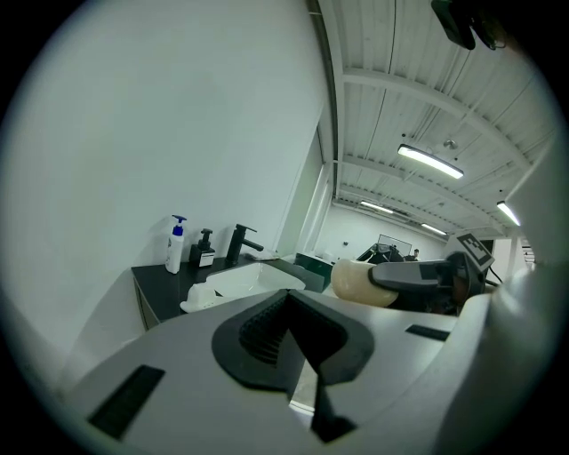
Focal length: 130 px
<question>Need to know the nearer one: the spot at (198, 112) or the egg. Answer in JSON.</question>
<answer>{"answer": null}</answer>
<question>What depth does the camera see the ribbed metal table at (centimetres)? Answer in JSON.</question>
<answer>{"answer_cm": null}</answer>
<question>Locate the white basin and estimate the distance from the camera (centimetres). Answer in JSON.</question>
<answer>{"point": [257, 276], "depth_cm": 70.6}</answer>
